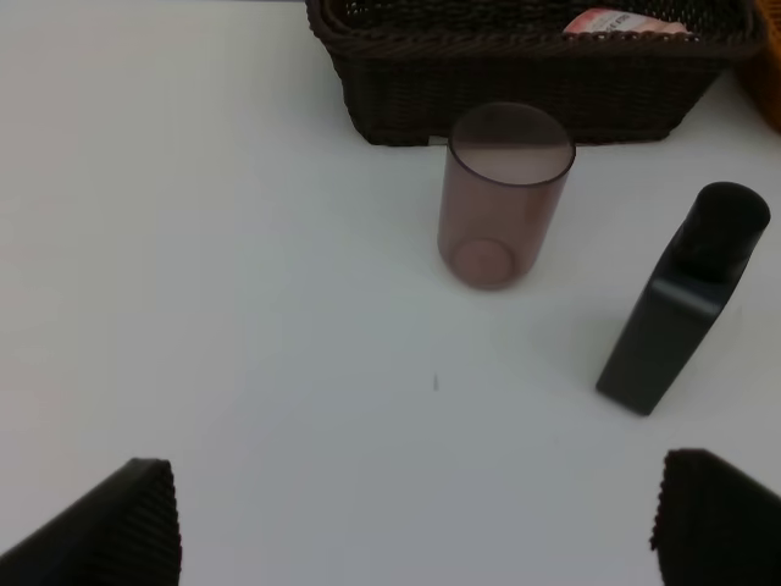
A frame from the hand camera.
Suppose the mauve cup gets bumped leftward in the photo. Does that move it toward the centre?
yes
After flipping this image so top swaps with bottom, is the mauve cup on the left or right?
right
